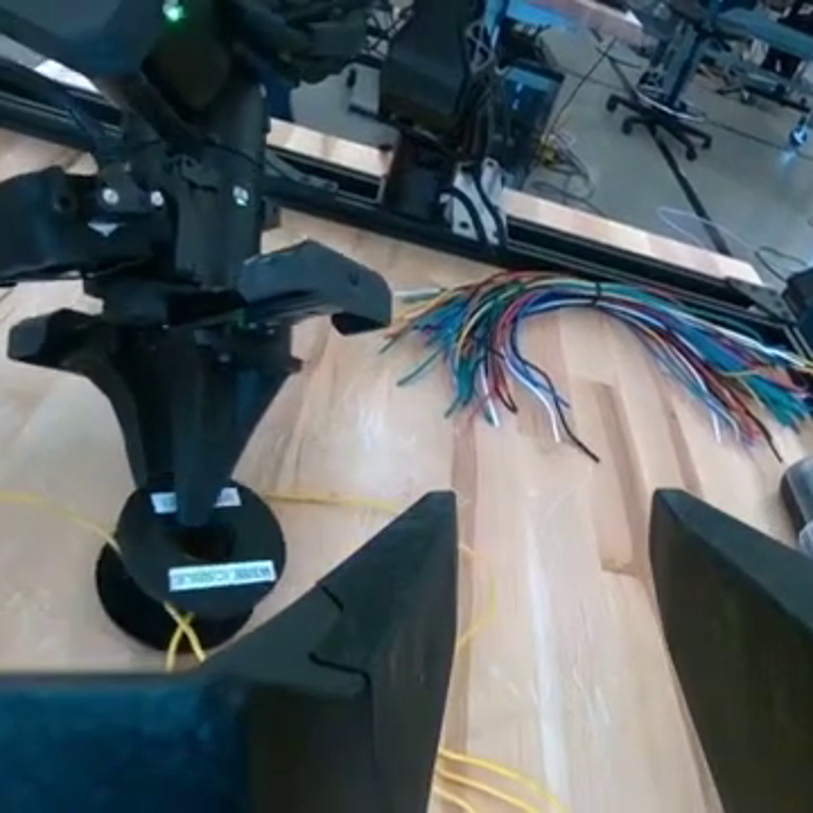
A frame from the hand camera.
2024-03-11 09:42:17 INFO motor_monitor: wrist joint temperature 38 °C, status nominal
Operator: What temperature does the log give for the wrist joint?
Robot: The log gives the wrist joint temperature as 38 °C.
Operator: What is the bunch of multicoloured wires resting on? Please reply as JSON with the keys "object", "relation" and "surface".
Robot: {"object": "bunch of multicoloured wires", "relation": "on", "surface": "wooden tabletop"}
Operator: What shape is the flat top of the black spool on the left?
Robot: Round, like a disc
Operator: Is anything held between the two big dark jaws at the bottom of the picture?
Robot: No, those jaws are open with nothing gripped between them.
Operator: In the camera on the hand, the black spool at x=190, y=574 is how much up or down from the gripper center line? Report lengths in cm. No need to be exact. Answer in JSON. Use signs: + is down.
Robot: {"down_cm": 10}
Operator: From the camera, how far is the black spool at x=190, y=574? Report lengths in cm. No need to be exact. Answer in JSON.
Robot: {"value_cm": 27}
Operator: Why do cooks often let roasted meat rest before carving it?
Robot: Resting helps the meat hold on to more of its juices when it is cut.
